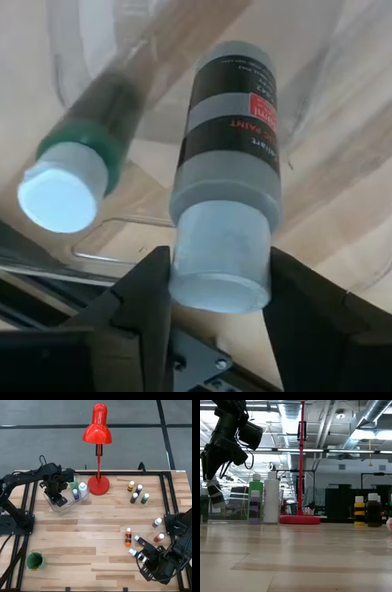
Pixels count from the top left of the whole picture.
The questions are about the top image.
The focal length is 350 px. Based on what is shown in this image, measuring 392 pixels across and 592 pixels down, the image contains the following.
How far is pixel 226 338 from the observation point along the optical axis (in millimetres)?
330

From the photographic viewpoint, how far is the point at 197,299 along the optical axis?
90 mm

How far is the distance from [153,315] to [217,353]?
0.873 feet

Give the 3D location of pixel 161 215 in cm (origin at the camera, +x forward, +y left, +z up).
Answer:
(25.1, 2.5, -1.4)

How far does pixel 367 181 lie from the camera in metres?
0.235

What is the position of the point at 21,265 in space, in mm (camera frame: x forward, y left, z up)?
(264, 133, -53)

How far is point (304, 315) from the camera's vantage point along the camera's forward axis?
7.4cm

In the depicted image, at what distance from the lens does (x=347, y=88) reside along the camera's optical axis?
20.1 centimetres

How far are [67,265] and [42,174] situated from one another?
184mm

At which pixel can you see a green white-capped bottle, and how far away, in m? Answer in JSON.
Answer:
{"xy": [76, 163], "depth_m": 0.119}

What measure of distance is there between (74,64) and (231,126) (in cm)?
12.7

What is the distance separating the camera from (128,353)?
0.158 feet

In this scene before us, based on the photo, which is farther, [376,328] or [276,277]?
[276,277]

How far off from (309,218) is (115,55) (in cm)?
16.6

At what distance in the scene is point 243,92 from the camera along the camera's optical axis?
118 millimetres

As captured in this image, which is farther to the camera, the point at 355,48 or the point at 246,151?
the point at 355,48

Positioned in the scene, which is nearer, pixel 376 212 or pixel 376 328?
pixel 376 328

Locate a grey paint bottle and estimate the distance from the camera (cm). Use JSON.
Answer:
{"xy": [229, 130], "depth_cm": 10.8}

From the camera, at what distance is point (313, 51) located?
19.0 centimetres
